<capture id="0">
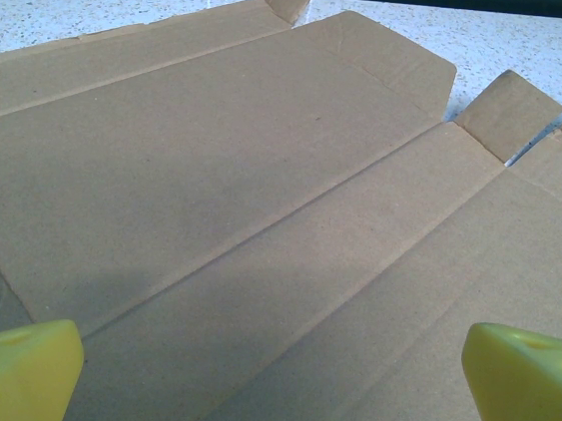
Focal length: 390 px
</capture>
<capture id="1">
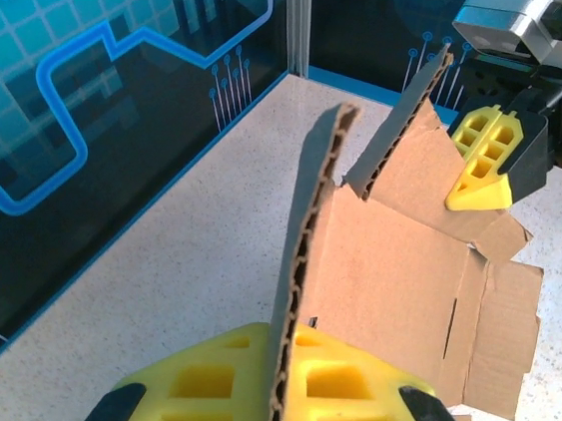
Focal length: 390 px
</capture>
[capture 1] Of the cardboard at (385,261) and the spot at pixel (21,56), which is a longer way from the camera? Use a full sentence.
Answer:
Between the spot at pixel (21,56) and the cardboard at (385,261), the one that lies farther from the camera is the spot at pixel (21,56).
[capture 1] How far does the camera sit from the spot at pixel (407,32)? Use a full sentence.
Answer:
The distance between the lens and the spot at pixel (407,32) is 29.3in.
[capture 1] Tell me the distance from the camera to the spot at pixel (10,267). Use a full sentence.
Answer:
The distance between the lens and the spot at pixel (10,267) is 19.4in.
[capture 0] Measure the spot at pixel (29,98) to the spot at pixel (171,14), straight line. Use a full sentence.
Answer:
In the real scene, the spot at pixel (29,98) and the spot at pixel (171,14) are separated by 5.9in, point to point.
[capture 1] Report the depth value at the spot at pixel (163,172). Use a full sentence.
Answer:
The distance between the lens and the spot at pixel (163,172) is 26.8in.
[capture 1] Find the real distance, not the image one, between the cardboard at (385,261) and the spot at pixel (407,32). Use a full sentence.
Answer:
Taking depth into account, the cardboard at (385,261) and the spot at pixel (407,32) are 26.1in apart.
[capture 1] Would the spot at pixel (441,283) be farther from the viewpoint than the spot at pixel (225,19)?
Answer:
No
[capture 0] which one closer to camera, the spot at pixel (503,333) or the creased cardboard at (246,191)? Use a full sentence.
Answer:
Of the spot at pixel (503,333) and the creased cardboard at (246,191), nearest the camera position is the spot at pixel (503,333).
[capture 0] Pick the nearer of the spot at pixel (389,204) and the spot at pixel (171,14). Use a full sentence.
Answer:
Of the spot at pixel (389,204) and the spot at pixel (171,14), the camera is closer to the spot at pixel (389,204).
